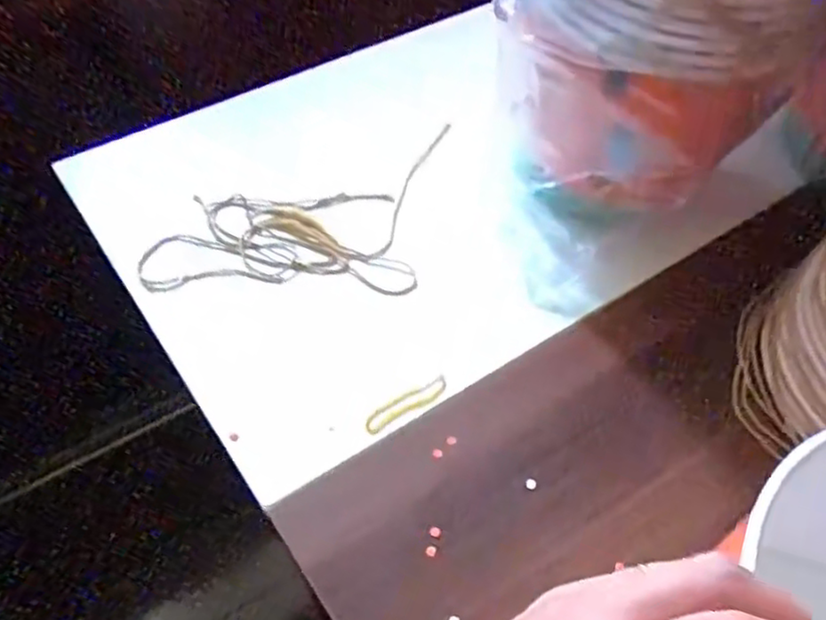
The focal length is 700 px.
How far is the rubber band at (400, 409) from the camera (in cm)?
39.3
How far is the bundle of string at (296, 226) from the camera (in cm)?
46.0
